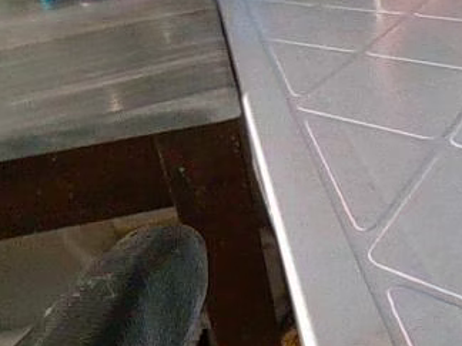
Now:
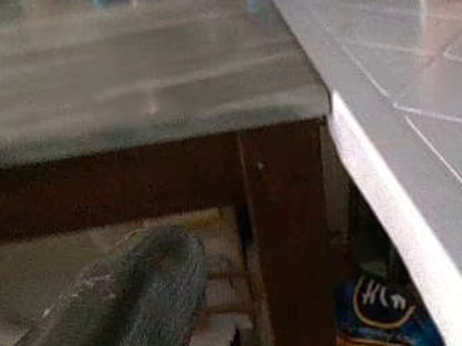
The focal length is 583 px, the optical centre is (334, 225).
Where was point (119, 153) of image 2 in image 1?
[27, 161]
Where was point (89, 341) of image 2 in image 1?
on the gripper
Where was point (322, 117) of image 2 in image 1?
[238, 119]
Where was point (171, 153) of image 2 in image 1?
[82, 159]
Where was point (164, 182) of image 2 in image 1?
[80, 189]
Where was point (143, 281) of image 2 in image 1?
on the gripper
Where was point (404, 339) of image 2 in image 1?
hidden
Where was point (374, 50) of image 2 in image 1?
[299, 49]
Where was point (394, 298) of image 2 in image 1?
hidden
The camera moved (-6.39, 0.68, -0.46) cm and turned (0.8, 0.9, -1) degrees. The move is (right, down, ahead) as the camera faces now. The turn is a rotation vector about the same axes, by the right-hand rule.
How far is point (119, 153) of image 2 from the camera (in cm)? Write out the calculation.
In image 1: (27, 161)
Lens distortion: small
With the camera's turn undone = (27, 161) rotated by (-0.8, -0.9, 1) degrees = (17, 163)
Disparity in x = 17 - 119 = -102 px
Pixels from centre = 17 - 334 = -317 px
Depth = (focal length * move right - pixels from centre * move ahead) / disparity = (583 * (-6.39) - (-317) * (-0.46)) / (-102) = (-3725.37 - 145.82) / (-102) = -3871.19 / (-102) = 38.0 cm
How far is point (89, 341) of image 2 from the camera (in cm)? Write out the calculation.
In image 1: it moves with the camera, so can't triangulate
Depth: about 6.3 cm
